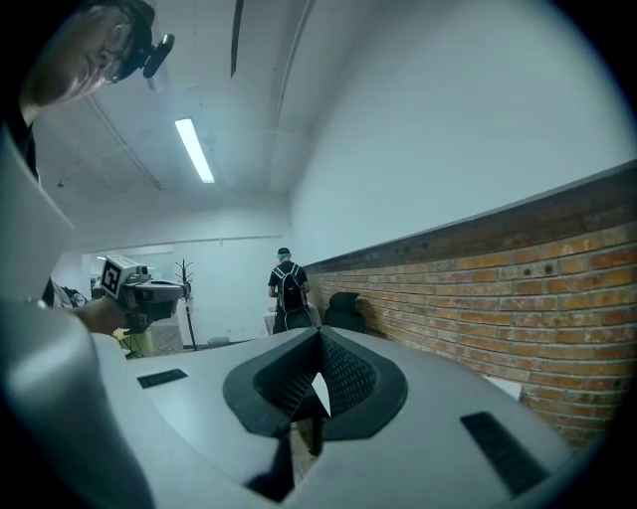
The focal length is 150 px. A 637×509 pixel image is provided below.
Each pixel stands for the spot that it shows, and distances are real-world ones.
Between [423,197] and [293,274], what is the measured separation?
1580 mm

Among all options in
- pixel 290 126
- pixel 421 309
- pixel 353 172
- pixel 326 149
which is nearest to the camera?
pixel 421 309

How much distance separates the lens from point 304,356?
79 mm

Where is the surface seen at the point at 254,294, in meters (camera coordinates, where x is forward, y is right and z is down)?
(2.697, -1.238, 0.766)

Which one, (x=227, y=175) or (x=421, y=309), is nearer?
(x=421, y=309)

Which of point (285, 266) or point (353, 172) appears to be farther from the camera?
point (285, 266)

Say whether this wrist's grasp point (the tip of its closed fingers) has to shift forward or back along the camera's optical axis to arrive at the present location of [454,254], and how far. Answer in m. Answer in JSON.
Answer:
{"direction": "forward", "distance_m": 0.440}

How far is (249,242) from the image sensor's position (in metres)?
2.82

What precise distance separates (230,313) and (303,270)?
1779mm

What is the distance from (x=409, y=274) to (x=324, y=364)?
0.88m

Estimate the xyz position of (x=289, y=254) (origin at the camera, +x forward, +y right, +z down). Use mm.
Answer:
(2110, -427, 4)

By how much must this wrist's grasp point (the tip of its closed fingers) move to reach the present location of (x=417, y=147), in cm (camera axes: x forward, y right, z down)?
(40.5, 44.0, -52.6)

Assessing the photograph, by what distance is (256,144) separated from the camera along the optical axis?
1815mm

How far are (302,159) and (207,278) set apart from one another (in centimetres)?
270.0

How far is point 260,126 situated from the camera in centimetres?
148.4

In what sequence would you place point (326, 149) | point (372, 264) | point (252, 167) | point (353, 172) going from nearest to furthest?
point (353, 172), point (372, 264), point (326, 149), point (252, 167)

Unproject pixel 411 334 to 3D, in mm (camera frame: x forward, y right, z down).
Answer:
(761, 554, 481)

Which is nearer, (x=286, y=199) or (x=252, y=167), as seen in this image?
(x=252, y=167)

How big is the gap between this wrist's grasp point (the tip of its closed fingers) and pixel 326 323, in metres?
1.33

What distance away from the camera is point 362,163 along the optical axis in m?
0.87

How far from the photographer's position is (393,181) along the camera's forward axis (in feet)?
2.21

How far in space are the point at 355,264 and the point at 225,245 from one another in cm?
255.5

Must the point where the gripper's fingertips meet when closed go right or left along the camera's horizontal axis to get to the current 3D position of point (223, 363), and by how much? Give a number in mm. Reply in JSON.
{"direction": "left", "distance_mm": 36}

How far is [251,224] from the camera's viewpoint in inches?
113.22

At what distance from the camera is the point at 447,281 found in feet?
1.90

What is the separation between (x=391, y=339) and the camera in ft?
2.98

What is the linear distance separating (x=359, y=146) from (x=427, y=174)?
574mm
